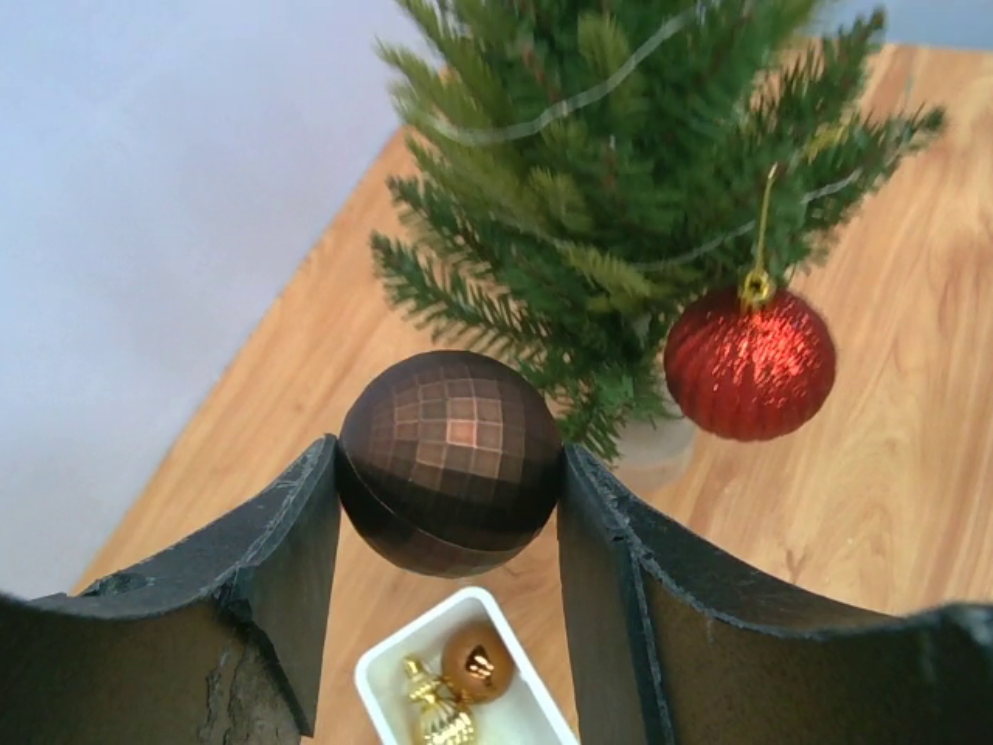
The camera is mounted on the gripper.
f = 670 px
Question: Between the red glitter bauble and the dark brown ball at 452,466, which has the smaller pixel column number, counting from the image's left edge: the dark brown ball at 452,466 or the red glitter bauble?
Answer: the dark brown ball

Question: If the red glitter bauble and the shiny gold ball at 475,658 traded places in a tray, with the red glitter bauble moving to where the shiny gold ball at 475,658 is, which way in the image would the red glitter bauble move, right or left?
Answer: left

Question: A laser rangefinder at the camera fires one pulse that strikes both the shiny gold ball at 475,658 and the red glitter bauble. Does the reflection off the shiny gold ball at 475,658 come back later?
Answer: yes

